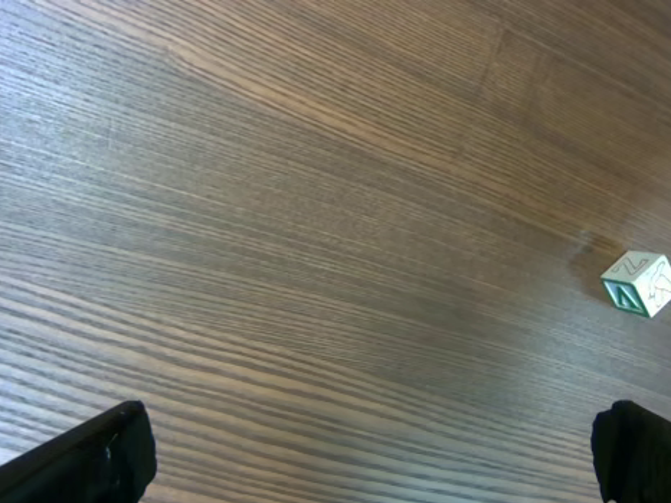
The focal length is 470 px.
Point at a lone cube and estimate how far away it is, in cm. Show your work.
Position in the image: (641, 283)
Endpoints: (616, 307), (666, 257)
Apparent size = sqrt((666 - 616)**2 + (307 - 257)**2) = 71 px
True size ~ 4.5 cm
Distance from the camera = focal length * true size / apparent size = 470 * 4.5 / 71 = 29.8 cm
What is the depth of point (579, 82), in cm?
29.9
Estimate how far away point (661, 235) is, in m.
0.33
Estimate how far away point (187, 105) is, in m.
0.23
